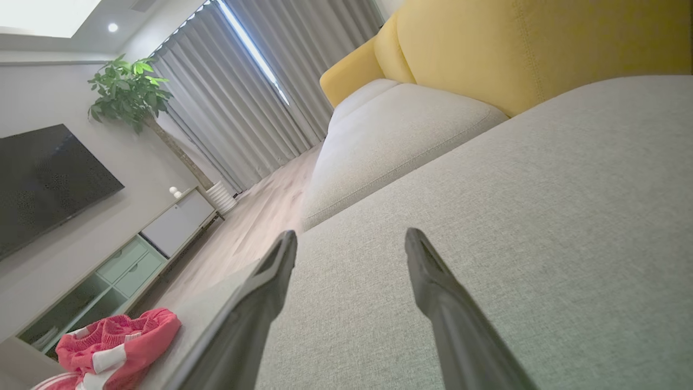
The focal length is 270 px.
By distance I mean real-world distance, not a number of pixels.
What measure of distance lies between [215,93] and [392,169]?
148.65 inches

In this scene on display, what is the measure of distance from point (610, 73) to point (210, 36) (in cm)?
401.6

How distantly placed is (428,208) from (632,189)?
173 mm

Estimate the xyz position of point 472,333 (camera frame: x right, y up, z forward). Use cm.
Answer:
(3.1, -2.9, 6.5)

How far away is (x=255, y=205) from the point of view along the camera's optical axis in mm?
2821

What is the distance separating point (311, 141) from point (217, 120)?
1.318 m

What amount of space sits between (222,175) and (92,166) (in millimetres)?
1779

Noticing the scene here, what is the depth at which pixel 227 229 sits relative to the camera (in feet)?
8.682

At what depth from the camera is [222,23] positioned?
10.336 ft

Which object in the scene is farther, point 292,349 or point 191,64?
point 191,64

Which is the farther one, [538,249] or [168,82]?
[168,82]

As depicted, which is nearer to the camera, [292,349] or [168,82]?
[292,349]

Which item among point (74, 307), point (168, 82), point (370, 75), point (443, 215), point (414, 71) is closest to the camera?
point (443, 215)

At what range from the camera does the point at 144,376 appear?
1.260 feet

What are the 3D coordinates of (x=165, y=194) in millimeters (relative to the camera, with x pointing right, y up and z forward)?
(-2052, 244, 2988)

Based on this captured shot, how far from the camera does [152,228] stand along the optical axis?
2266mm

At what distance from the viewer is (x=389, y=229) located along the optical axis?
0.325m

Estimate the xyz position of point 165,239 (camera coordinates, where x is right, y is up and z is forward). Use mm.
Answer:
(-1602, -208, 2333)

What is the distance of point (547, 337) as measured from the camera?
0.513 feet

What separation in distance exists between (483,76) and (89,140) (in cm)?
338.7

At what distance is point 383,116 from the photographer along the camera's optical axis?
36.82 inches

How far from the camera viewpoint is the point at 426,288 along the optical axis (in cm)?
8.0

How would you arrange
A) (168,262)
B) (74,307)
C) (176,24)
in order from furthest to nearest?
(176,24), (168,262), (74,307)
